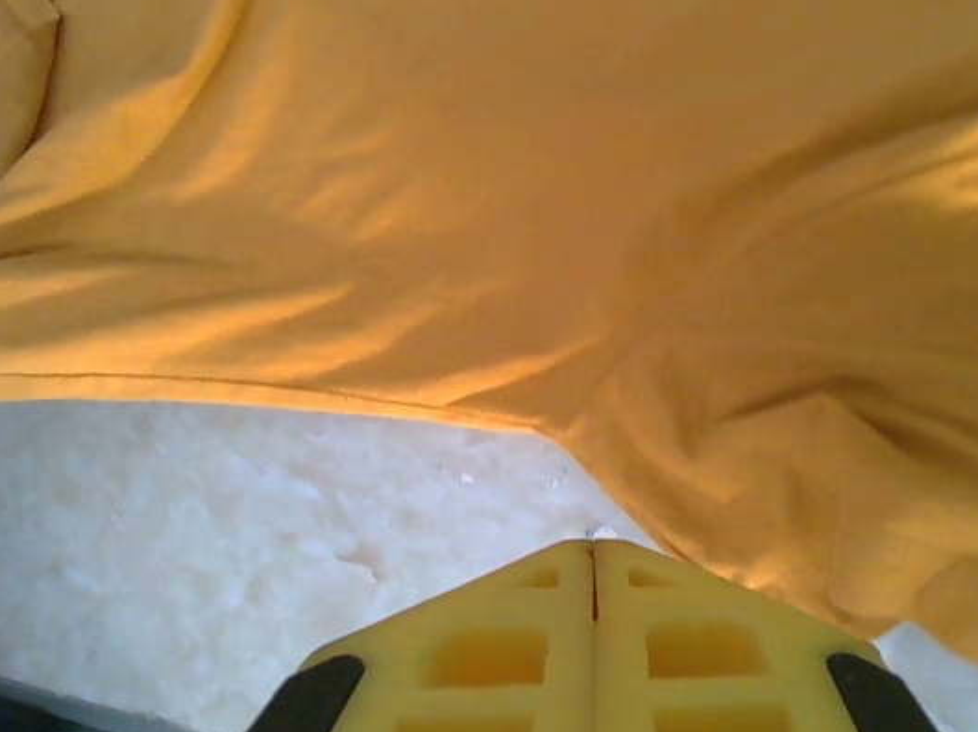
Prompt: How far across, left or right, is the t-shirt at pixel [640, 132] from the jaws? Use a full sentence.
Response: The sideways correction needed to align the end effector with the t-shirt at pixel [640, 132] is 2.1 cm right.

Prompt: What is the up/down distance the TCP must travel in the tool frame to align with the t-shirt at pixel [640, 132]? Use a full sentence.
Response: In the tool frame, the up-or-down offset from the tool line to the t-shirt at pixel [640, 132] is 1.2 cm up.

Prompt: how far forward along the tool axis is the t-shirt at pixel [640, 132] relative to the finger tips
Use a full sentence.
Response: Along the gripper's pointing direction, the t-shirt at pixel [640, 132] lies ahead of the fingertips by 20.4 cm.

